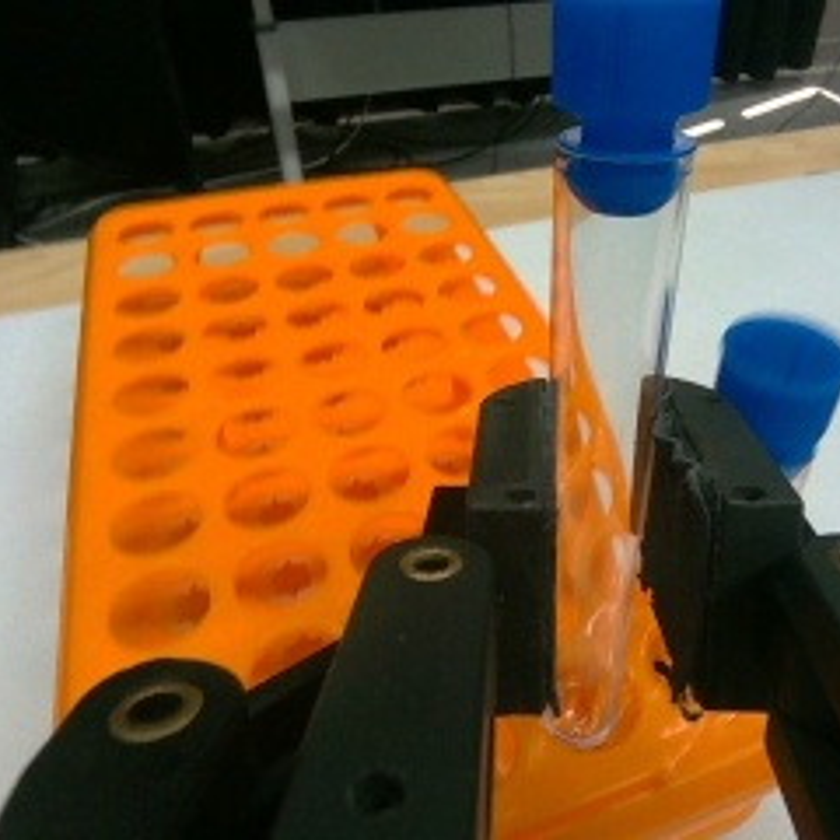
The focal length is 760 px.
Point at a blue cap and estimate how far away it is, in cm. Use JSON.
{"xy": [782, 376], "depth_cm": 9.3}
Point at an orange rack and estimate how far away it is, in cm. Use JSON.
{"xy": [313, 320], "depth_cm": 22.2}
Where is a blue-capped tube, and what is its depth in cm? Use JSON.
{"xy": [635, 43], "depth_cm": 5.8}
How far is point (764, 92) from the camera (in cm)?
236.1
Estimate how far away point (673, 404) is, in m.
0.094
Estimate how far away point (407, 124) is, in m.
2.075
